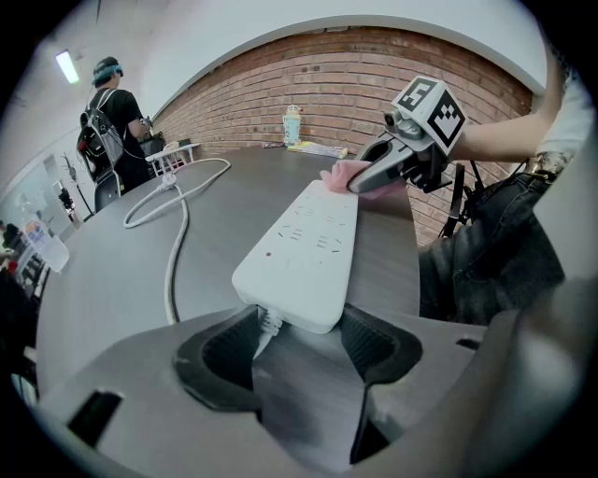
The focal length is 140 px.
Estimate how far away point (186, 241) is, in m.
0.160
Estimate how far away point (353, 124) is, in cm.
57.9
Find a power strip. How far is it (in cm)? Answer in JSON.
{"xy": [295, 273], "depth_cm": 9.9}
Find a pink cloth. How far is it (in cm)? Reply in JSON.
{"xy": [337, 179], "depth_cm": 19.4}
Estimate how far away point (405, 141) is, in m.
0.139
